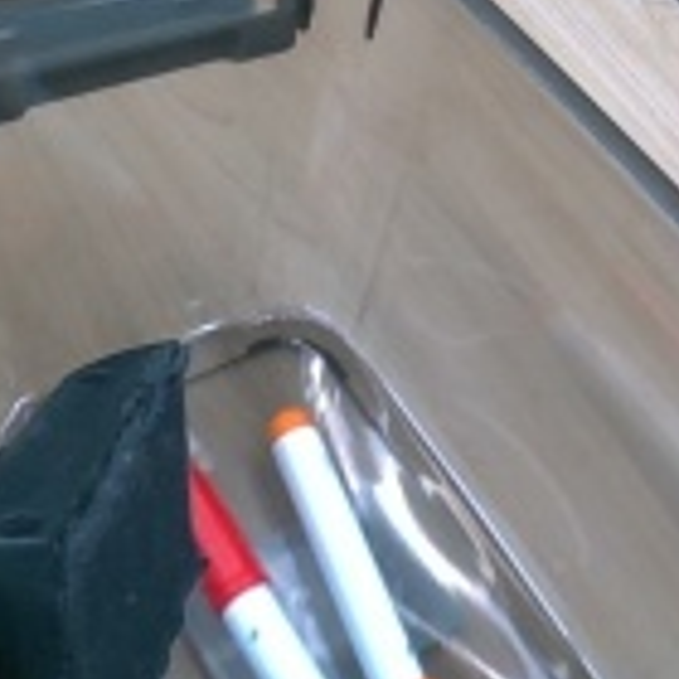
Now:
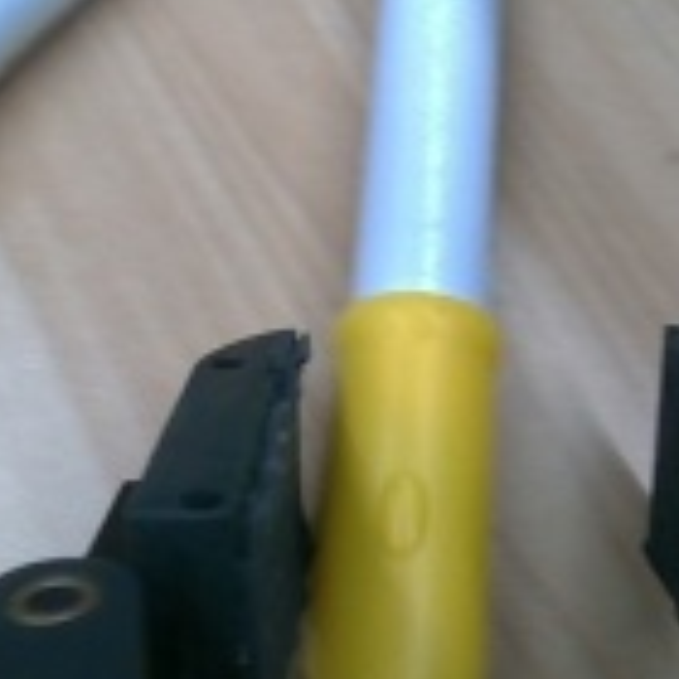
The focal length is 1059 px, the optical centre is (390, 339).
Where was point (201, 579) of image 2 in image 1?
on the gripper
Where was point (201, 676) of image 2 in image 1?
on the gripper
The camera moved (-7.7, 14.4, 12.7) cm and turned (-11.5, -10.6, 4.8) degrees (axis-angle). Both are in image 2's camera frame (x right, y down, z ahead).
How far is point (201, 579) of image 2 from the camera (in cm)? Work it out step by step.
Match in image 1: it moves with the camera, so can't triangulate
Depth ≈ 6.8 cm
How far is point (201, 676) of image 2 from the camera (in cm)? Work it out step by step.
Match in image 1: it moves with the camera, so can't triangulate
Depth ≈ 6.9 cm
